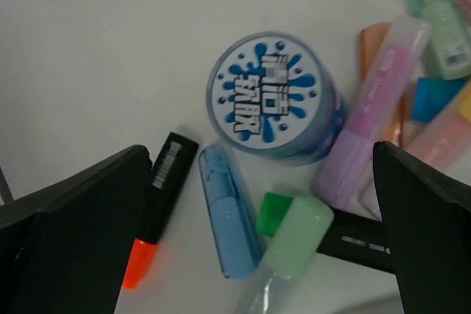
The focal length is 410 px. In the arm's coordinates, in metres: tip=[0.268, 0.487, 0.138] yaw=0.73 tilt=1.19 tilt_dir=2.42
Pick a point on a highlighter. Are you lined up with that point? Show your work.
Highlighter: at (338, 180)
Spot straight below the gripper: (314, 180)
Error right in the image ≈ 0.014 m
Error up in the image ≈ -0.001 m
Image right, in the arm's axes = (cos(yaw), sin(yaw)) = (cos(0.73), sin(0.73)) = (0.745, 0.667)
Image up, in the arm's axes = (-sin(yaw), cos(yaw)) = (-0.667, 0.745)
Move = error right · image right + error up · image up = 0.014 · (0.745, 0.667) + (-0.001) · (-0.667, 0.745) = (0.011, 0.009) m
Target = tip + move = (0.268, 0.487) + (0.011, 0.009) = (0.279, 0.496) m
Distance to move = √(0.011² + 0.009²) = 0.014 m
Lined up (within 0.02 m)? 0.014 < 0.02, so yes
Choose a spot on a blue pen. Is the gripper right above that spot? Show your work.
Blue pen: at (239, 244)
Spot straight below the gripper: (314, 180)
Error right in the image ≈ -0.050 m
Error up in the image ≈ -0.036 m
Image right, in the arm's axes = (cos(yaw), sin(yaw)) = (cos(0.73), sin(0.73)) = (0.745, 0.667)
Image up, in the arm's axes = (-sin(yaw), cos(yaw)) = (-0.667, 0.745)
Move = error right · image right + error up · image up = -0.050 · (0.745, 0.667) + (-0.036) · (-0.667, 0.745) = (-0.013, -0.060) m
Target = tip + move = (0.268, 0.487) + (-0.013, -0.060) = (0.255, 0.427) m
Distance to move = √((-0.013)² + (-0.060)²) = 0.061 m
Lined up (within 0.02 m)? 0.061 ≥ 0.02, so no
